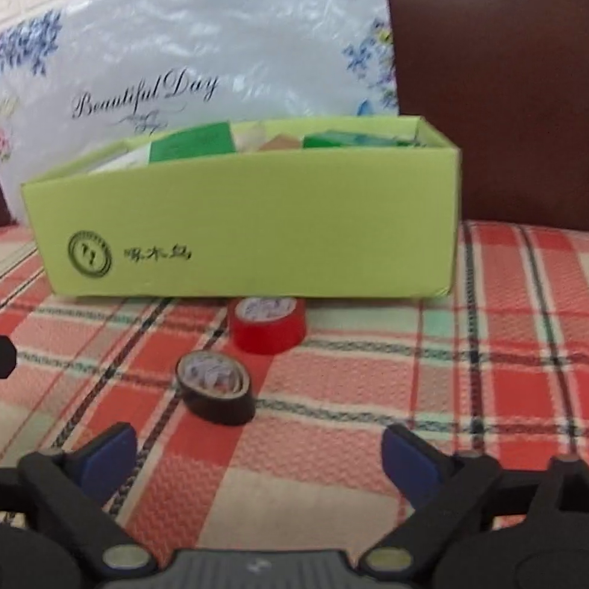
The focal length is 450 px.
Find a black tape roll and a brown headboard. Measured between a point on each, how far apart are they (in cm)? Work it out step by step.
Black tape roll: at (214, 382), depth ≈ 21.6 cm
Brown headboard: at (508, 47), depth ≈ 27.0 cm
Offset across the image ≈ 33.6 cm
Depth offset = 27.0 - 21.6 = 5.4 cm
Total distance = √(offset across the image² + depth offset²) = √(33.6² + 5.4²) = 34.0 cm
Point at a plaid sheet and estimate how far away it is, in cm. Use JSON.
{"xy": [565, 341], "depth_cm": 22.1}
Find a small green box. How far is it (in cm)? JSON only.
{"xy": [271, 221], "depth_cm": 24.5}
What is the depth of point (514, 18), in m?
0.254
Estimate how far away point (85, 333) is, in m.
0.293
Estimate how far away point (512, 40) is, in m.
0.266
